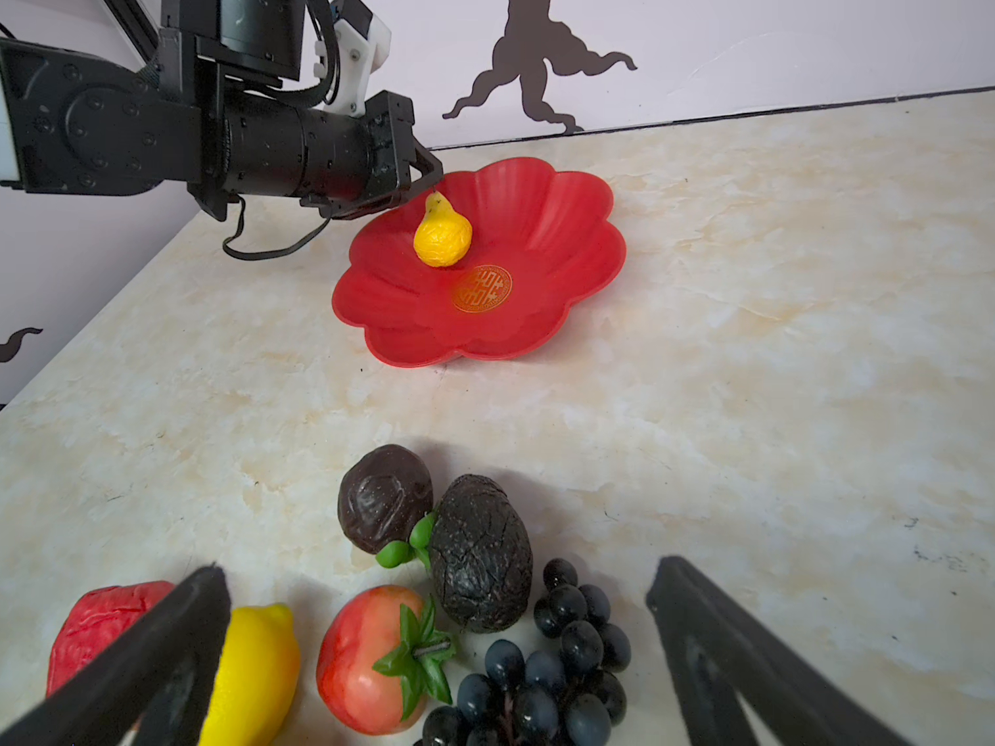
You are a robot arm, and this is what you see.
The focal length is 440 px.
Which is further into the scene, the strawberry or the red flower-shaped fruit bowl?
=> The red flower-shaped fruit bowl.
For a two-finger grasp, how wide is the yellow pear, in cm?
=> 5.1 centimetres.
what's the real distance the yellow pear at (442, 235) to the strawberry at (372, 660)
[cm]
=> 31.3 centimetres.
